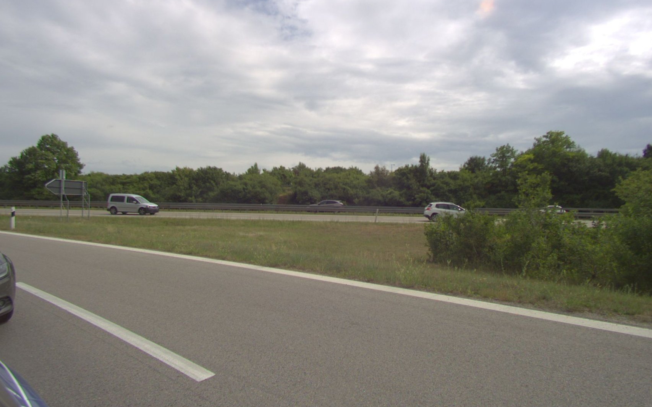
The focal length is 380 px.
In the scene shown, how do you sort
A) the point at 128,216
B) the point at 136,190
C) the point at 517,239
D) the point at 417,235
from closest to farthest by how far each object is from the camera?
the point at 517,239 < the point at 417,235 < the point at 128,216 < the point at 136,190

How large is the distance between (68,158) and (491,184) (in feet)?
233

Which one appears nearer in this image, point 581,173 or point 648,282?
point 648,282

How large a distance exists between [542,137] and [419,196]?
21561 millimetres

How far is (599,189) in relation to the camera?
54.1m

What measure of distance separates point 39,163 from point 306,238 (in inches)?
2520

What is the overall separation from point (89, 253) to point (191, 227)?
45.7 feet

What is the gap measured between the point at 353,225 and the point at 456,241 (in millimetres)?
11952

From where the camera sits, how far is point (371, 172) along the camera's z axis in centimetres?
6261

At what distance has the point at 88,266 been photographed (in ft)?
27.9

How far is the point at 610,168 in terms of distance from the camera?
5405cm

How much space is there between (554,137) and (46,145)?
82921 mm

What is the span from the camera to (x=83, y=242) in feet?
44.0

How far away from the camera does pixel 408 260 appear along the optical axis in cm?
1499

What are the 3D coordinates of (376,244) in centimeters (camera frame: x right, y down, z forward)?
(262, 207, 1999)

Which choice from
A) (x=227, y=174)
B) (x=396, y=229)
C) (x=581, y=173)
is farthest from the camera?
(x=227, y=174)

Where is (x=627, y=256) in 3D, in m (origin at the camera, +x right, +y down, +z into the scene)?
(7.68, 1.30, 9.88)

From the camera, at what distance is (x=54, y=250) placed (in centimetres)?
1126

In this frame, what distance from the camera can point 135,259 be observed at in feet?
31.2

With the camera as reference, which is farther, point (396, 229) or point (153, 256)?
point (396, 229)

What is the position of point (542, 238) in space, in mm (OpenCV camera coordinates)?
(6803, 1057, 12126)

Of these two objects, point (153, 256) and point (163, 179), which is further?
point (163, 179)

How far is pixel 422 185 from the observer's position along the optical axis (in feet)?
196
